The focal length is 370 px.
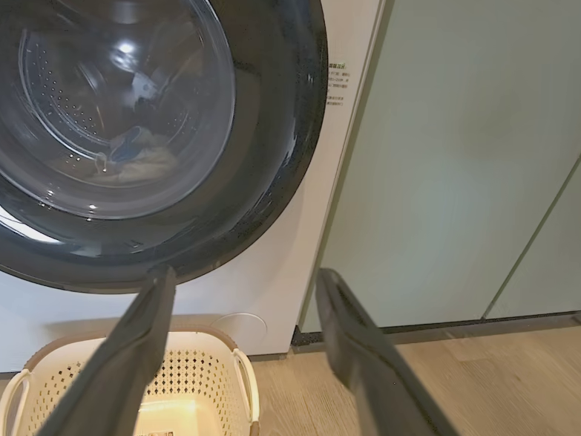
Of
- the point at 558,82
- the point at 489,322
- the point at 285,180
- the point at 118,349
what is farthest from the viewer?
the point at 489,322

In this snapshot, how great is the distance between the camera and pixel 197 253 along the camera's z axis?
46.3 cm

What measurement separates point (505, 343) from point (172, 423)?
0.765 metres

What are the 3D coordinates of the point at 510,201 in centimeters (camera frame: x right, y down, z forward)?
(36.4, -2.6, 64.0)

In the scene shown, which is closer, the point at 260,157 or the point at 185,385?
the point at 260,157

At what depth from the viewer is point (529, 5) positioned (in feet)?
1.513

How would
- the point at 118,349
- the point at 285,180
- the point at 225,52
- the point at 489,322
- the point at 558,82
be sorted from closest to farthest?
the point at 118,349 < the point at 225,52 < the point at 285,180 < the point at 558,82 < the point at 489,322

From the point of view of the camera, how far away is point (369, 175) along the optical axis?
525mm

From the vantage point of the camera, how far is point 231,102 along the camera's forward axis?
40.3cm

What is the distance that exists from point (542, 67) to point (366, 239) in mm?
330

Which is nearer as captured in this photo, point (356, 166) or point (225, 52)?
point (225, 52)

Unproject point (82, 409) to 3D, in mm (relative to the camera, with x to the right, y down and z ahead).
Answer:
(-35, 33, 57)

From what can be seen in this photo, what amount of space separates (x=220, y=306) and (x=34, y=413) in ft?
0.962

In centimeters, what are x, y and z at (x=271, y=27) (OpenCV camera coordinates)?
(-1.9, -19.0, 36.6)

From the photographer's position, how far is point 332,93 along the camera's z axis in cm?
44.3

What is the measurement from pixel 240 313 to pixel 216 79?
0.374 metres

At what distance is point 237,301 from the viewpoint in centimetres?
58.4

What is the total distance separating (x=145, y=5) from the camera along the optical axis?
34.8 centimetres

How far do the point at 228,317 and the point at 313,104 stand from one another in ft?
1.225

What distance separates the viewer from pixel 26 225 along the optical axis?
0.400 m

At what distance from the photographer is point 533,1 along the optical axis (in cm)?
46.1

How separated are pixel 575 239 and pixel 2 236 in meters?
0.968

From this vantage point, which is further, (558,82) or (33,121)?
(558,82)
